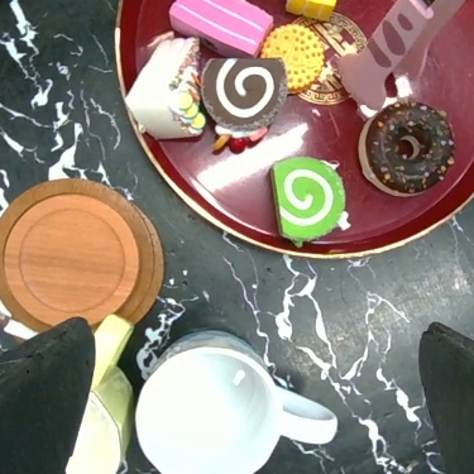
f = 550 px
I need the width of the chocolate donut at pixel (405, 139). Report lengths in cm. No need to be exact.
7
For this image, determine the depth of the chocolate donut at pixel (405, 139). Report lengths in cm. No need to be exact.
40
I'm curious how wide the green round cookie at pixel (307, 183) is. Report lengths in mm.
49
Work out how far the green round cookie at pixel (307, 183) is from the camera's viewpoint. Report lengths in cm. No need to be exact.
38
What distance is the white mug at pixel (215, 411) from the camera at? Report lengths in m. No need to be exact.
0.34
